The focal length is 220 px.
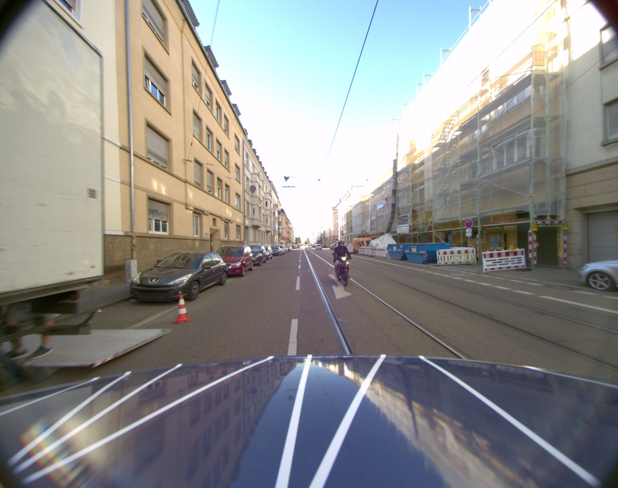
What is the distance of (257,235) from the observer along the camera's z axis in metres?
34.6

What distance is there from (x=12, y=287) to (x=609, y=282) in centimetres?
1230

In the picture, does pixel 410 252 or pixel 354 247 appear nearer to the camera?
pixel 410 252

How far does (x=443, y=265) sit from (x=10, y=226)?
16.9 metres

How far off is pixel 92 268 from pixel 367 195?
142ft

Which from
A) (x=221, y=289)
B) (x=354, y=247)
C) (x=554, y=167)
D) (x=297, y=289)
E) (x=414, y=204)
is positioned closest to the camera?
(x=297, y=289)

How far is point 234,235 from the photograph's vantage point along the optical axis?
2258 centimetres

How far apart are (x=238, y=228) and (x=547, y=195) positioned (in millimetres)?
24229

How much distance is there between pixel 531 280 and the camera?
8.94 metres

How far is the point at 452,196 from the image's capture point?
15936 millimetres

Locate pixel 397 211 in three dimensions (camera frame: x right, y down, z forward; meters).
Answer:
(9.98, -3.99, 24.80)

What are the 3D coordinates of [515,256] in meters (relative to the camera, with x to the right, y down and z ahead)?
(10.11, 0.47, 10.69)

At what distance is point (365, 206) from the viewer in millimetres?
39147

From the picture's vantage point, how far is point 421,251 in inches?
625

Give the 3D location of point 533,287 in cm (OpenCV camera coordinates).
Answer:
(817, 150, 794)

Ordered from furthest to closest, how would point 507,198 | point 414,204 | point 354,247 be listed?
point 354,247 > point 414,204 > point 507,198

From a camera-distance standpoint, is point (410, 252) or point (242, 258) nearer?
point (242, 258)

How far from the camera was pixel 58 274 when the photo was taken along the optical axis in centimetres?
221

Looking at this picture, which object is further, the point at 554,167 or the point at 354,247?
the point at 354,247

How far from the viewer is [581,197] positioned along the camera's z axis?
32.6 feet

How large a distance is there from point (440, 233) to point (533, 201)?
336 inches

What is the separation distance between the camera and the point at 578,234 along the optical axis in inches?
403

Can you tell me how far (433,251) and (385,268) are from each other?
13.4 feet
